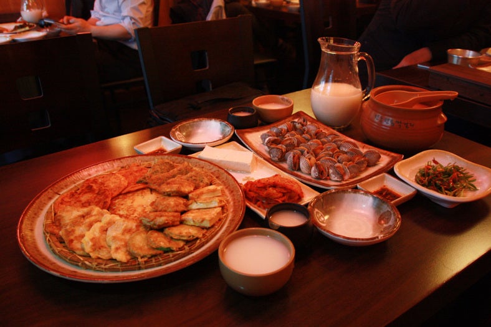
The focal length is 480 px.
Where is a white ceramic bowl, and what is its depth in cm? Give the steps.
Pixel: (354, 217)
Edges: (308, 209), (400, 224)
Size in the image = sqrt((400 - 308)**2 + (224 - 209)**2) = 93 px
Real size ~ 15.6 cm
Distance from the camera = focal length * real size / size in the image = 480 * 15.6 / 93 = 80.5 cm
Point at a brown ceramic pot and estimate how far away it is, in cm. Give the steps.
Pixel: (402, 122)
Edges: (361, 116), (443, 128)
Size in the image = sqrt((443 - 361)**2 + (128 - 116)**2) = 83 px
Real size ~ 17.1 cm
Distance from the camera = focal length * real size / size in the image = 480 * 17.1 / 83 = 98.9 cm
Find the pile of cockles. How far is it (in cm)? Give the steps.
Pixel: (318, 151)
Edges: (260, 136), (374, 165)
Size in the image = sqrt((374 - 260)**2 + (165 - 136)**2) = 118 px
Real size ~ 23.6 cm
Distance from the camera = focal length * real size / size in the image = 480 * 23.6 / 118 = 96.0 cm
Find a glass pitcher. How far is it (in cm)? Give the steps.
Pixel: (339, 82)
Edges: (334, 127), (346, 38)
Size in the image = sqrt((346 - 334)**2 + (127 - 38)**2) = 90 px
Real size ~ 20.8 cm
Distance from the camera = focal length * real size / size in the image = 480 * 20.8 / 90 = 110.9 cm
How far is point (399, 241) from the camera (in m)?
0.768
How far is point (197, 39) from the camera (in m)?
1.508
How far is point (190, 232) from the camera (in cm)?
73.4
